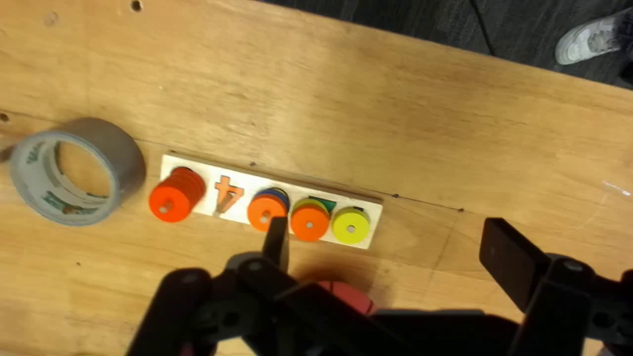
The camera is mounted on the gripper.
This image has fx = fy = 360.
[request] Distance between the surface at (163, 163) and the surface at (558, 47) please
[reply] 1.220 metres.
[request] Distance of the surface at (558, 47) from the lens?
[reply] 1.103 metres.
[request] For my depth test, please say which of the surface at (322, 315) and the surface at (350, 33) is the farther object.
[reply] The surface at (350, 33).
